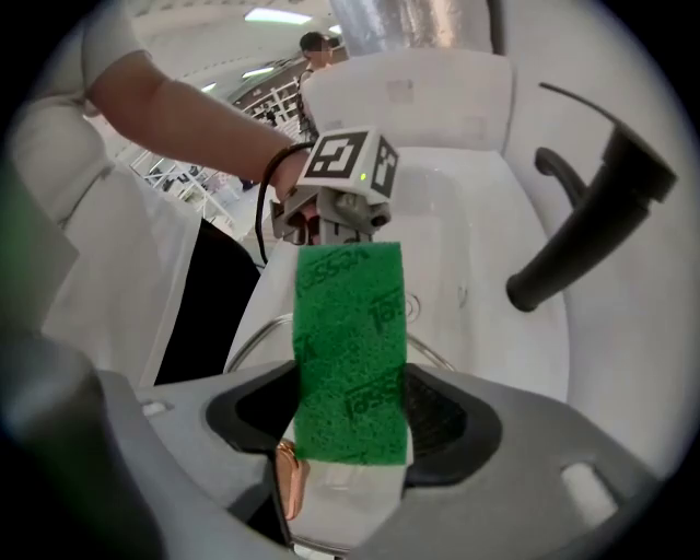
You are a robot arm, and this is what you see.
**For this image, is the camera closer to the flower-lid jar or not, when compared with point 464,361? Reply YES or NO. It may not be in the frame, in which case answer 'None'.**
None

